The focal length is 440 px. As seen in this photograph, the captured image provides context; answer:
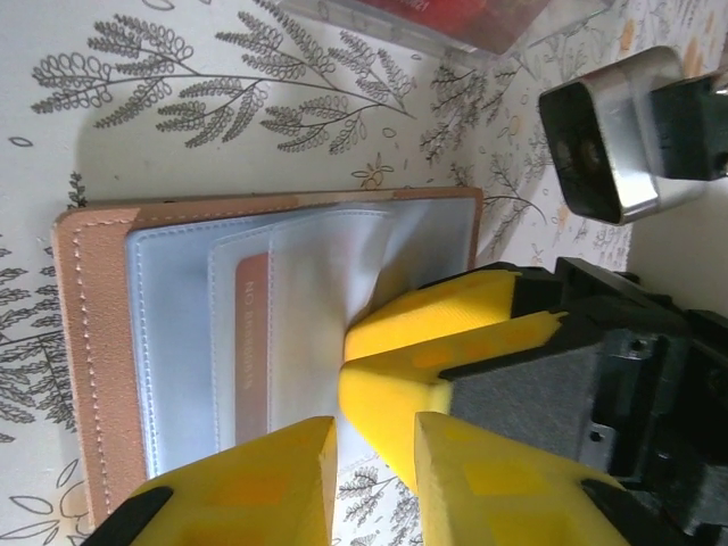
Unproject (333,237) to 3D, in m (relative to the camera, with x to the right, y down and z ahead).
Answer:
(-0.011, -0.011, 0.140)

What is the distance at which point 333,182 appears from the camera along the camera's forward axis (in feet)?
0.456

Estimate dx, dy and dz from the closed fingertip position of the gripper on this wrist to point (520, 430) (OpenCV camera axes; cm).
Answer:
(3.5, 0.3, 1.2)

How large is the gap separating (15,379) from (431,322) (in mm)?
114

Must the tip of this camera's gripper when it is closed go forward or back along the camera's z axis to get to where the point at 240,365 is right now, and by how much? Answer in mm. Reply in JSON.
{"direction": "forward", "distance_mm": 32}

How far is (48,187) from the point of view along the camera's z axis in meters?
0.087

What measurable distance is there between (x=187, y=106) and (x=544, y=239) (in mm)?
224

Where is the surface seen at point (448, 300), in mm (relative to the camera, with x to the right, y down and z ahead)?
(28, 9, 152)

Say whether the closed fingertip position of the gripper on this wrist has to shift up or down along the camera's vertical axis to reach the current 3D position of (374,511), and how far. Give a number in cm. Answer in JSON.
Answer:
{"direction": "down", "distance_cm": 7.8}

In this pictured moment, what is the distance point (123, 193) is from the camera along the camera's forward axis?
0.097 metres

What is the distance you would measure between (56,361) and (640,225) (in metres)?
0.170

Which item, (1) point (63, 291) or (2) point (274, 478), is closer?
(2) point (274, 478)

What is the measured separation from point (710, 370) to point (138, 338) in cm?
13.4

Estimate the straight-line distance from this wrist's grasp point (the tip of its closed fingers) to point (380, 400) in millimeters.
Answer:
23

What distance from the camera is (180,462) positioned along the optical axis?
11.9 cm

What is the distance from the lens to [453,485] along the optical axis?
0.209 feet

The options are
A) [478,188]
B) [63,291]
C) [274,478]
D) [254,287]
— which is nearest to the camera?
[274,478]

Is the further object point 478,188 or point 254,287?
point 478,188

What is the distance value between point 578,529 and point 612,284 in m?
0.095

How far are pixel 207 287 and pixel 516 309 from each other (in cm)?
10.1

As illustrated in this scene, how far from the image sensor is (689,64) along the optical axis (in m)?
0.403

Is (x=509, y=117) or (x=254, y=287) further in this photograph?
(x=509, y=117)

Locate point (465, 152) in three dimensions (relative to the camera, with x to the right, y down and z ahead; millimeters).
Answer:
(41, -51, 185)

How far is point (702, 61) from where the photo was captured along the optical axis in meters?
0.432

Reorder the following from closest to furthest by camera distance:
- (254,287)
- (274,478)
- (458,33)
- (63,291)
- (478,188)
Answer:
(274,478)
(63,291)
(254,287)
(458,33)
(478,188)

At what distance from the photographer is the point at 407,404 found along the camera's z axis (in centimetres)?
10.9

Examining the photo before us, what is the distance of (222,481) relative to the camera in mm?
68
